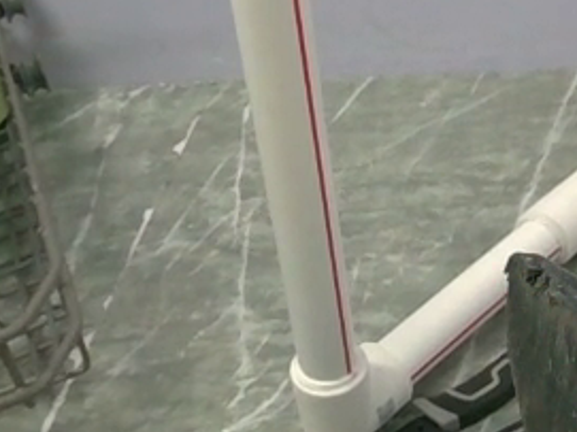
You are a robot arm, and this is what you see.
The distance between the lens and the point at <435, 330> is 44 centimetres.
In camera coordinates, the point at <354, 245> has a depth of 54 centimetres.
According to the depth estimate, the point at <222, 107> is 69 centimetres from the camera.
